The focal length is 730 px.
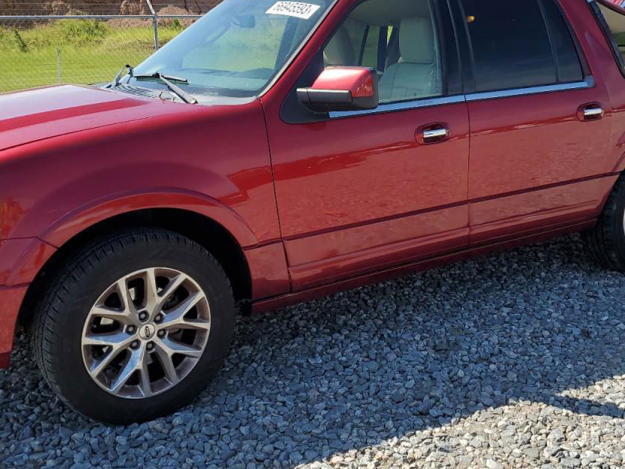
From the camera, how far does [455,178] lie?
386 centimetres

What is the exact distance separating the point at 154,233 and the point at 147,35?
777 inches

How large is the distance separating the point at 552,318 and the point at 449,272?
2.88ft

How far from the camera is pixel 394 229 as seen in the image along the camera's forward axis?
374 centimetres

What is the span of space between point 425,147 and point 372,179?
1.16 ft

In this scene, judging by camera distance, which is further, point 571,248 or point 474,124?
point 571,248

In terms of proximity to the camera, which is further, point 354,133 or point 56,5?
point 56,5

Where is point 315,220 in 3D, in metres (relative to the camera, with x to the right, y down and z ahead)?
(0.02, -0.07, 3.46)

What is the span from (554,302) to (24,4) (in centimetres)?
6171

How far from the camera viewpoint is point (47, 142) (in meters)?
2.89

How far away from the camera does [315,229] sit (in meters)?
3.48

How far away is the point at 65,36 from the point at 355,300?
23.4 metres

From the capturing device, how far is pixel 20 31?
82.2ft

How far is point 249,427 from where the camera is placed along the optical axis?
3199mm

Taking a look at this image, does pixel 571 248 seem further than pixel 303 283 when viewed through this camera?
Yes

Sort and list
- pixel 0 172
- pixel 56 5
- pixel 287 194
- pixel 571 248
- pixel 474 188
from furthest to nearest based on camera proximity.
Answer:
pixel 56 5, pixel 571 248, pixel 474 188, pixel 287 194, pixel 0 172

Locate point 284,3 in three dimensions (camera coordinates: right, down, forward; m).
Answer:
(-0.15, -1.25, 3.87)

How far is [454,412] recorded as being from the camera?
3291 mm

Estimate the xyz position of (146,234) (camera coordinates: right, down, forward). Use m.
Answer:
(-0.69, 0.00, 3.04)

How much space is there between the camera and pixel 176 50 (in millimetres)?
4093

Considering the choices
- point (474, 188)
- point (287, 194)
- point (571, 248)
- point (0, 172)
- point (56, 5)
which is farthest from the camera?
point (56, 5)

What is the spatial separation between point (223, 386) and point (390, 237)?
1105 millimetres

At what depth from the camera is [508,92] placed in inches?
158
